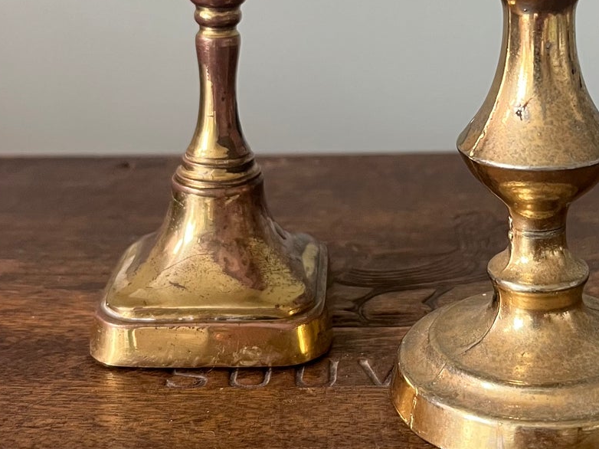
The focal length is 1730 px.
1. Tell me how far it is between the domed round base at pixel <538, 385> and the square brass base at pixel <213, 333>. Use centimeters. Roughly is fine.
Roughly 9 centimetres.
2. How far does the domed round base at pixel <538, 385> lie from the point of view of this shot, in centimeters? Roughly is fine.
Roughly 43 centimetres.
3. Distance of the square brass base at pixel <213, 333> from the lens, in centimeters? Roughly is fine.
Roughly 47 centimetres.
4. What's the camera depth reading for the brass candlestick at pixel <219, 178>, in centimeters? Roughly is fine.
Roughly 48 centimetres.
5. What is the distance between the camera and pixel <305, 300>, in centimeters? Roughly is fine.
Roughly 48 centimetres.
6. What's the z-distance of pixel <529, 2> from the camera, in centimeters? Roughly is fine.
Roughly 43 centimetres.
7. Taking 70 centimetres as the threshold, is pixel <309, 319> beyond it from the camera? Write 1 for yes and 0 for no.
0
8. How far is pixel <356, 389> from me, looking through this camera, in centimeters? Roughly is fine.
Roughly 46 centimetres.
